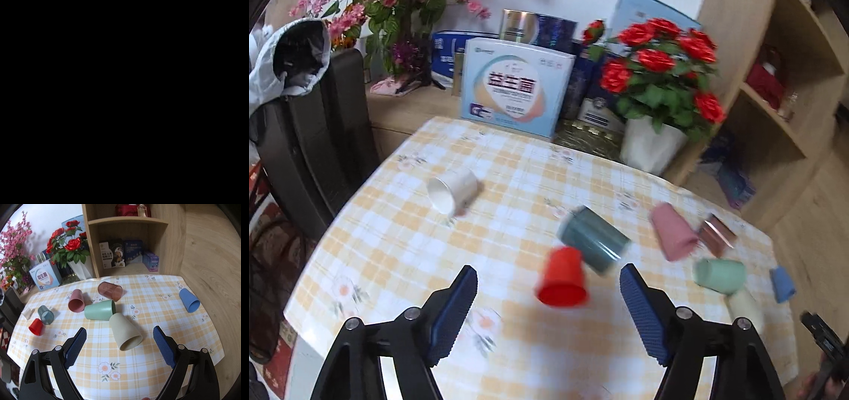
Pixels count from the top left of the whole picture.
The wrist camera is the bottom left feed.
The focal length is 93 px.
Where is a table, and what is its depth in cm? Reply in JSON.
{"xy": [158, 356], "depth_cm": 22.9}
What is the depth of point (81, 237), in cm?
41.7
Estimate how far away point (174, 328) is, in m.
0.285
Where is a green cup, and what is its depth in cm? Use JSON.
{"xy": [99, 310], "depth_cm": 30.2}
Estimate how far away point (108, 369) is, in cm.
21.9
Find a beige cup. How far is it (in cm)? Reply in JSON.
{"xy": [125, 331], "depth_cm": 23.3}
